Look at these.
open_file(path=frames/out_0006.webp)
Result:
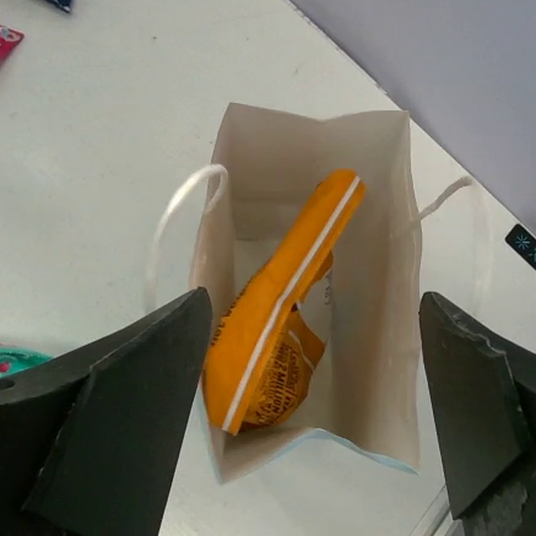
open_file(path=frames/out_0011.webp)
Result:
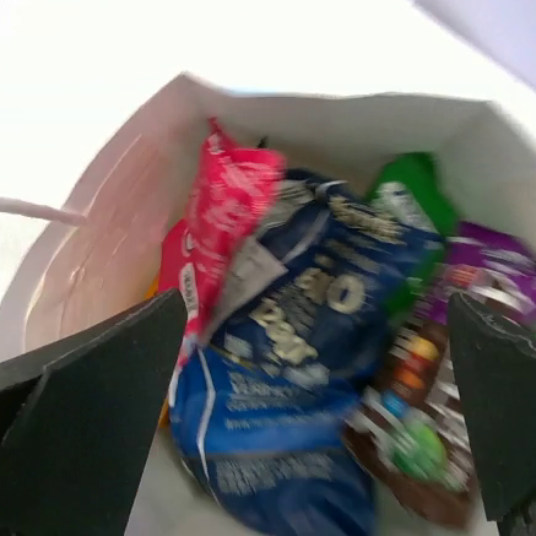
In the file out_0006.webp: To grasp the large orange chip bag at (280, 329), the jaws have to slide left.
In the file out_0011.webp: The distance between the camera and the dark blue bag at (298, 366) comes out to 19 centimeters.
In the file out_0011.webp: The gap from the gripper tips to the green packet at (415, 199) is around 11 centimeters.
